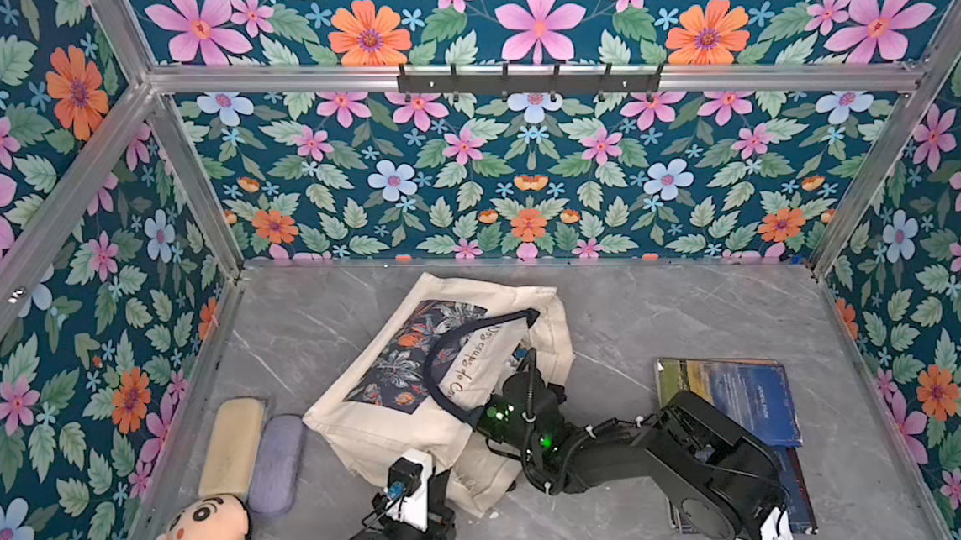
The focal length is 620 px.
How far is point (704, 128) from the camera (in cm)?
104.2
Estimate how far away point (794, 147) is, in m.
1.07
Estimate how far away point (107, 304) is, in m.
0.90
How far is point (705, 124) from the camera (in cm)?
103.4
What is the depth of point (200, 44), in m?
0.92
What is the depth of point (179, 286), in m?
1.09
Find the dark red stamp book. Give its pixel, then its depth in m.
(684, 522), 0.599 m
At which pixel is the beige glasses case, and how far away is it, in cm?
(228, 465), 91.0 cm
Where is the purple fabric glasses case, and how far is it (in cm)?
(277, 468), 91.6 cm
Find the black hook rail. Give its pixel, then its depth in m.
(556, 81), 0.924 m
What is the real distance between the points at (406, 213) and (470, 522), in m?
0.58
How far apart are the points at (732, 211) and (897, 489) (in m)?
0.55
